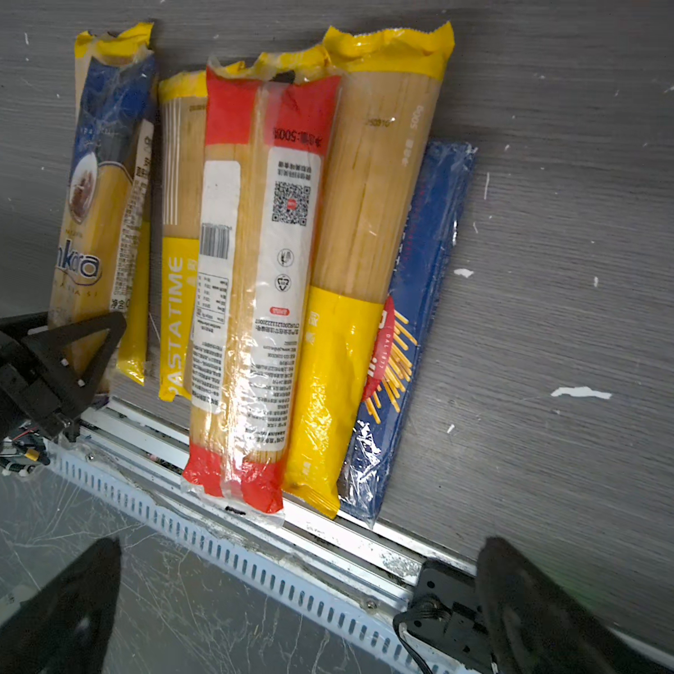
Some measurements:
If the PASTATIME pack @ x=177, y=262 were pushed a little toward the left edge of the frame, would it get farther from the centre? yes
If the left side of the image is trimmed away right up to the gripper, is the dark-blue narrow pack @ x=417, y=291 removed? no
After a horizontal flip of this photo, the gripper would be on which side of the dark-blue narrow pack @ x=417, y=291: left or right? right
Shove the broad yellow pack @ x=366, y=262 toward the PASTATIME pack @ x=177, y=262: does it go left or right in this picture? left
